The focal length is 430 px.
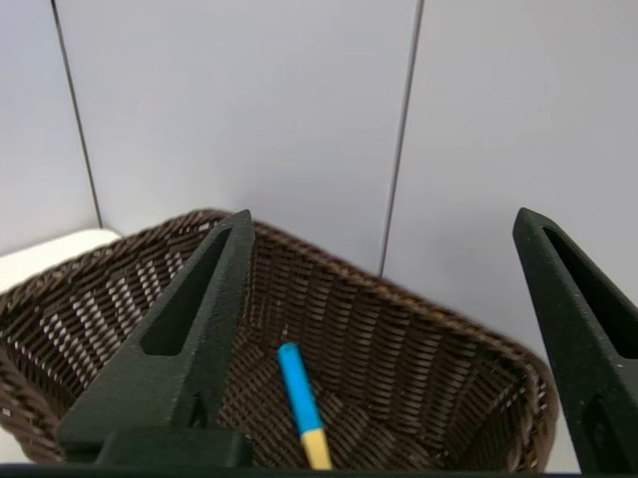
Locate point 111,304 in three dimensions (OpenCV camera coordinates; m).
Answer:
(-0.149, 0.047, 0.318)

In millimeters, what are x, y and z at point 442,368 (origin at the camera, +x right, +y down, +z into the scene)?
(78, 82, 267)

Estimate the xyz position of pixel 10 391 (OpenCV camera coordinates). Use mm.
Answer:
(-146, 72, 211)

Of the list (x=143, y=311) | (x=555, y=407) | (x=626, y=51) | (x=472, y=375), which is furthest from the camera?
(x=143, y=311)

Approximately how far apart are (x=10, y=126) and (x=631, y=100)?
0.528 meters

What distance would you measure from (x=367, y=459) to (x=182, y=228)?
0.714 feet

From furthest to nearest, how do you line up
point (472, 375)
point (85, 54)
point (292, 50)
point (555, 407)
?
point (85, 54) > point (292, 50) > point (472, 375) > point (555, 407)

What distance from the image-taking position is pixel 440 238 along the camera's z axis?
0.847 feet

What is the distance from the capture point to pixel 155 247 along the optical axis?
1.095ft

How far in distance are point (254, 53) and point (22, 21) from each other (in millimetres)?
284

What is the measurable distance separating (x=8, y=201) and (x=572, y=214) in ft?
1.739

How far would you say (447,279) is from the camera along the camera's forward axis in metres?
0.265

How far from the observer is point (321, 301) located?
12.39 inches

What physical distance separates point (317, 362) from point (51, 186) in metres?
0.380

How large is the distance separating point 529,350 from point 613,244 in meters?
0.074

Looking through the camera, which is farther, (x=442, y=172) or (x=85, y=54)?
(x=85, y=54)

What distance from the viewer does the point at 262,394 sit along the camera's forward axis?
32.3cm

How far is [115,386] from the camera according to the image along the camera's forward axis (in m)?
0.068

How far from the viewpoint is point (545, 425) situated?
0.194 meters

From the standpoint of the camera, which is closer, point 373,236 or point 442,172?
point 442,172

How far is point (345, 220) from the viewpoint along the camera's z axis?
30.2cm

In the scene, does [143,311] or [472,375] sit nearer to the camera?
[472,375]

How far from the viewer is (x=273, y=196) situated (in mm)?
341
